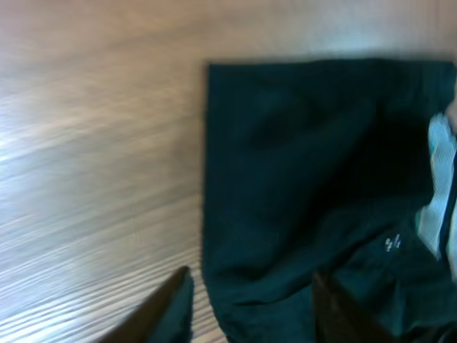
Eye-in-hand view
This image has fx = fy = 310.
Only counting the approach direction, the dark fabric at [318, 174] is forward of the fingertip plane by 200 millimeters.
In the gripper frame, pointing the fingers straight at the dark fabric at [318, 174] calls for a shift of 62 millimeters to the right and 63 millimeters down.
